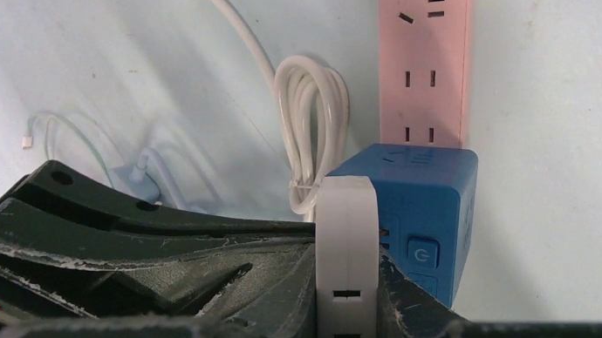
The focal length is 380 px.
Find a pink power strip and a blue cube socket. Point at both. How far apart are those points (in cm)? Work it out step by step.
Pink power strip: at (424, 23), depth: about 17.8 cm
Blue cube socket: at (421, 176), depth: about 15.6 cm
Difference in the image plane: about 7.5 cm
Depth difference = 17.8 - 15.6 = 2.2 cm
Total distance = sqrt(difference in the image plane^2 + depth difference^2) = sqrt(7.5^2 + 2.2^2) = 7.8 cm
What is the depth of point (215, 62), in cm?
27.6
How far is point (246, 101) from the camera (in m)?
0.276
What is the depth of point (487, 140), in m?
0.210
